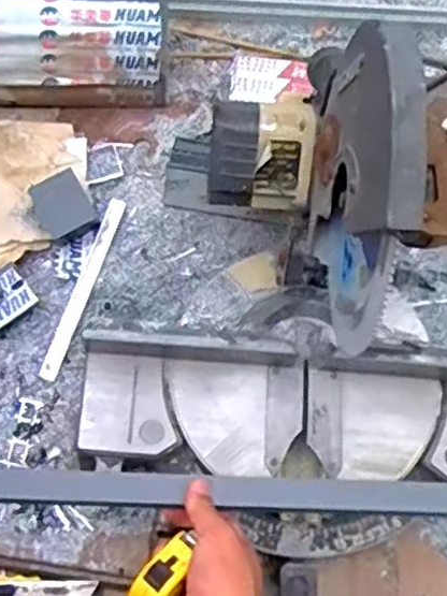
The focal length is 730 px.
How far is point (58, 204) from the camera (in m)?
0.907
